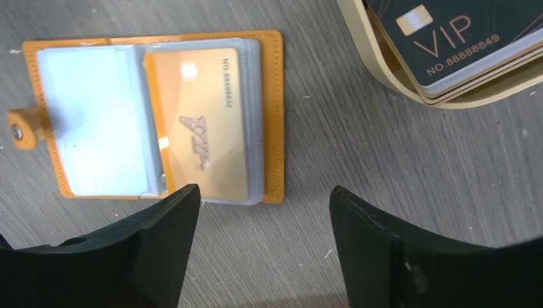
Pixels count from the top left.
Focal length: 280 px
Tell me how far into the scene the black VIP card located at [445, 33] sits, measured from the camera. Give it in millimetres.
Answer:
103 mm
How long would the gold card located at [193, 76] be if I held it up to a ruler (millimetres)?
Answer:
81 mm
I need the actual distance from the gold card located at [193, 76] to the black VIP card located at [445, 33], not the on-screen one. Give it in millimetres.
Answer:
115 mm
